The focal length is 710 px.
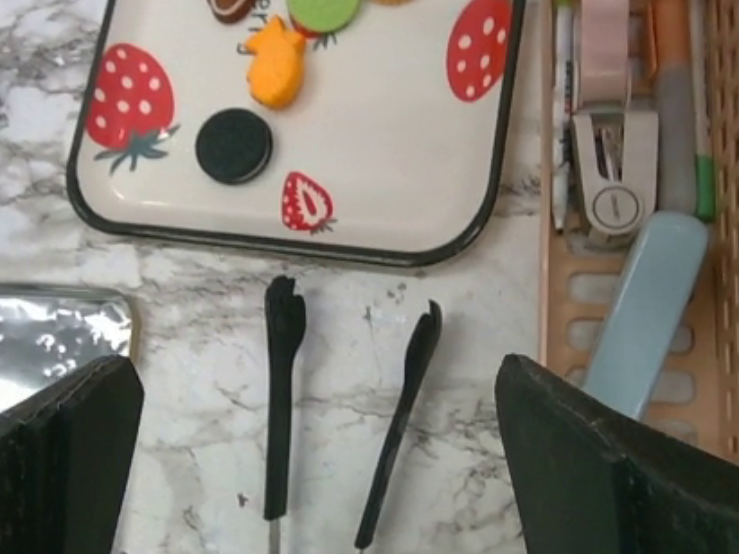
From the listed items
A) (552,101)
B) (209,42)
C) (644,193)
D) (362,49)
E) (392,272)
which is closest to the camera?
(644,193)

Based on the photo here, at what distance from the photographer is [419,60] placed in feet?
1.330

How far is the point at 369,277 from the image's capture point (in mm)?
390

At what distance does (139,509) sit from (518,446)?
1.060 ft

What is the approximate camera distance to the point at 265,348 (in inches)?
15.61

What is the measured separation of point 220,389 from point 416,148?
0.574ft

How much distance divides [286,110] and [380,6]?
8.3 centimetres

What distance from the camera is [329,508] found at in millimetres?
370

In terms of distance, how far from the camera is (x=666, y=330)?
301 millimetres

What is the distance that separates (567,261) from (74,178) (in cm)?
29.7

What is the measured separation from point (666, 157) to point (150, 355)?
11.78 inches

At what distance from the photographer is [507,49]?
15.11 inches

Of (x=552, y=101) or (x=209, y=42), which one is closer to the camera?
(x=552, y=101)

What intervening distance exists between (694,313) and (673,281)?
0.157ft

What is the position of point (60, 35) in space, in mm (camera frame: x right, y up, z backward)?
(-215, 169, -479)

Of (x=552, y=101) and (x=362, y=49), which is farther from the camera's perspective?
(x=362, y=49)

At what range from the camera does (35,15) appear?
489mm

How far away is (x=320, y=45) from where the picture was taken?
0.423 metres

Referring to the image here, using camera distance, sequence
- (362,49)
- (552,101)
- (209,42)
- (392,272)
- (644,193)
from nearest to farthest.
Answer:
(644,193) → (552,101) → (392,272) → (362,49) → (209,42)

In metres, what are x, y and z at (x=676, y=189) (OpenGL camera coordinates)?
(0.144, 0.041, -0.335)

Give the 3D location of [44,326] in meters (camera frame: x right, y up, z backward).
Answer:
(-0.205, -0.031, -0.434)

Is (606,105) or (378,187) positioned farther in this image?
(378,187)

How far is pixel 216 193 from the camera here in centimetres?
42.0
